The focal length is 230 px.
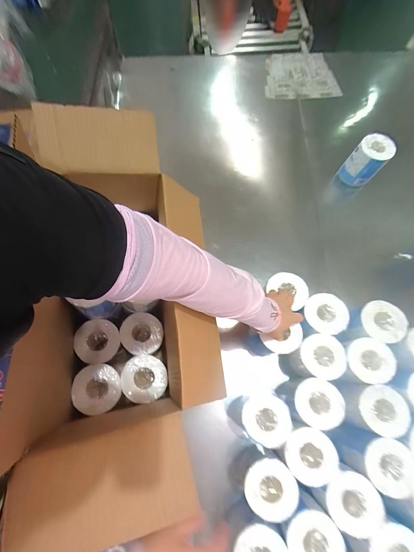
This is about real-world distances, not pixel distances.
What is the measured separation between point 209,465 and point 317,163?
999mm

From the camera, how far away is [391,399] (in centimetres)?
49.7

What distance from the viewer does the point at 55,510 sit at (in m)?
0.201

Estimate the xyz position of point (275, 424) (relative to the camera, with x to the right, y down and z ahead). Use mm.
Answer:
(135, 307, 459)

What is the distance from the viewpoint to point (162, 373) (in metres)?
0.480

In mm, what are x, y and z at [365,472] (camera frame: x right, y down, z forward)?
(300, 382, 439)

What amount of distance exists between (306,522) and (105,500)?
1.319 ft

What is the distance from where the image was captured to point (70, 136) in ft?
1.272

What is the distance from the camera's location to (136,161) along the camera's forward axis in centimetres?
42.1

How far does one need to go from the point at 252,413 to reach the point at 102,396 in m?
0.316

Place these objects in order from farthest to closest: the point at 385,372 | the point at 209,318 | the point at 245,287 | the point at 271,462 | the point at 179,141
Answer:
the point at 179,141 → the point at 385,372 → the point at 271,462 → the point at 209,318 → the point at 245,287

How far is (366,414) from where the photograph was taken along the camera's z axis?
0.488 m

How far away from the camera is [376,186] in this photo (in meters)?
0.906

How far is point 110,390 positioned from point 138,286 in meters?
0.339

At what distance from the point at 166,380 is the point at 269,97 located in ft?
3.921

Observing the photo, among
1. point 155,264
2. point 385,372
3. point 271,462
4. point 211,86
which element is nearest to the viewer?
point 155,264

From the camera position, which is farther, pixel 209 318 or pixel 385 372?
pixel 385 372

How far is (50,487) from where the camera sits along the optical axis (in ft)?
0.692

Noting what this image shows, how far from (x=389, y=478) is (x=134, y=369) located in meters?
0.534

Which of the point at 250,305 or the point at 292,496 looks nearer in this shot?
the point at 250,305

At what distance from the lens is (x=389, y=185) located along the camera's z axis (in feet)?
2.925

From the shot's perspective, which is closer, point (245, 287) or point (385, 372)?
point (245, 287)

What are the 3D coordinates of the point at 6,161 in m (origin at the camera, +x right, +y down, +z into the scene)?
(-0.118, -0.065, 0.132)
